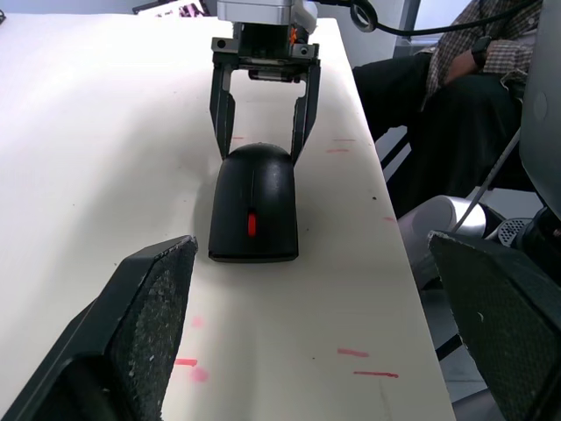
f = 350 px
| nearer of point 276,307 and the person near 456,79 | point 276,307 |
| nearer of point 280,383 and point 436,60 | point 280,383 |
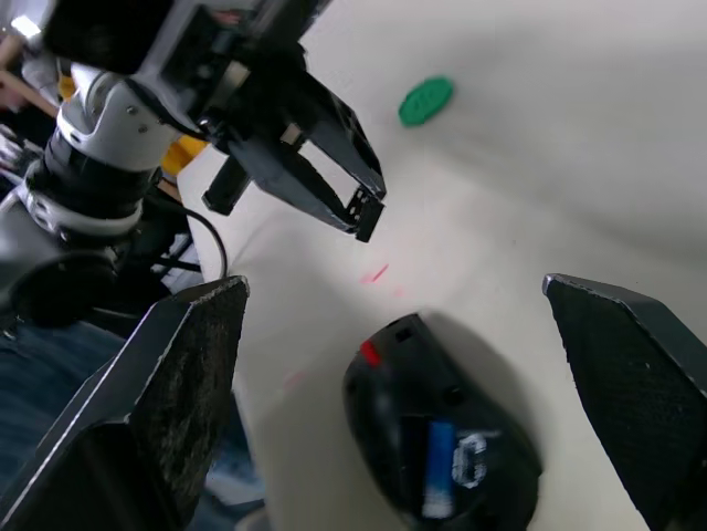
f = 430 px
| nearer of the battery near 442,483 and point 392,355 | the battery near 442,483 |
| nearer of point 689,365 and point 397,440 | point 689,365 |
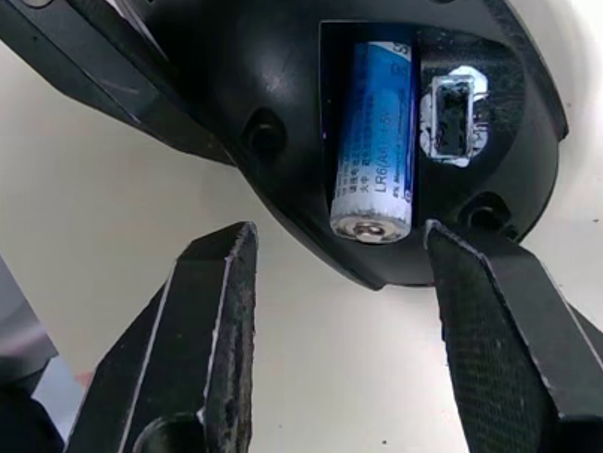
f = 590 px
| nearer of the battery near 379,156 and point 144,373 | point 144,373 |
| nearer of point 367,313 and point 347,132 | point 347,132 |
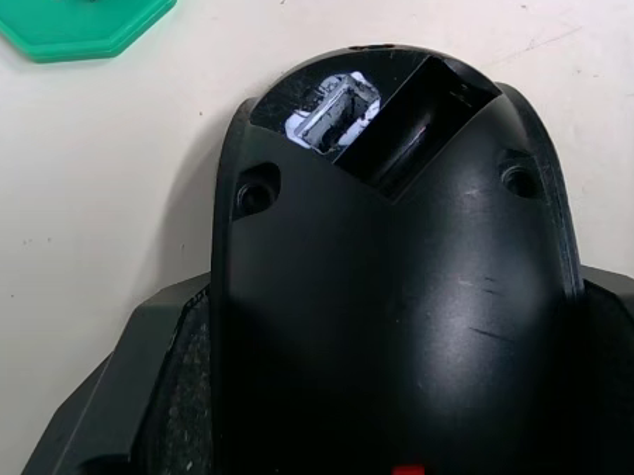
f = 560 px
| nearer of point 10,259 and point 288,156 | point 288,156 |
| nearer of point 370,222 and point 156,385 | point 156,385 |
